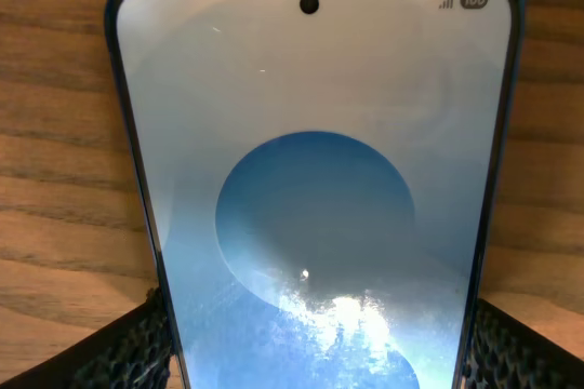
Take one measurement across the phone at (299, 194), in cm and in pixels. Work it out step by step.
Real span ≈ 7.0 cm
Edges: (142, 194), (492, 194)
Apparent span = 492 - 142 = 350 px
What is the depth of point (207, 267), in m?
0.08
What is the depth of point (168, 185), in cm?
7.0
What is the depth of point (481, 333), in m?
0.09
